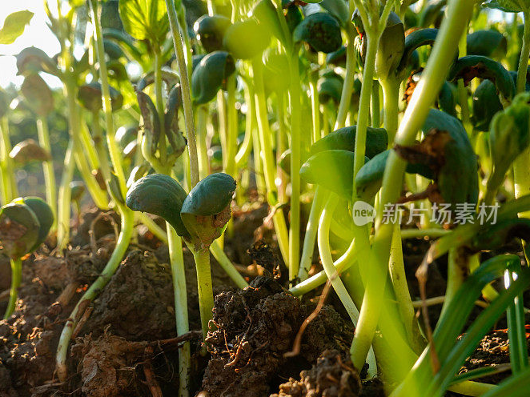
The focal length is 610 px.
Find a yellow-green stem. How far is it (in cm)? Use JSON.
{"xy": [48, 167], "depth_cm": 34.7}
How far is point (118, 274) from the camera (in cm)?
22.8
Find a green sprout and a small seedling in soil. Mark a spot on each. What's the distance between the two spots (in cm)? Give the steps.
Green sprout: pixel (190, 219), depth ≈ 17.2 cm
Small seedling in soil: pixel (22, 235), depth ≈ 23.3 cm
Offset across the image ≈ 6.7 cm
Depth offset = 23.3 - 17.2 = 6.1 cm
Straight-line distance = √(offset across the image² + depth offset²) = √(6.7² + 6.1²) = 9.1 cm
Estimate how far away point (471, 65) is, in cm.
18.3
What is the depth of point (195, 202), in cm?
16.2
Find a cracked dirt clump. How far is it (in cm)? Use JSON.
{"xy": [264, 342], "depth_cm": 17.4}
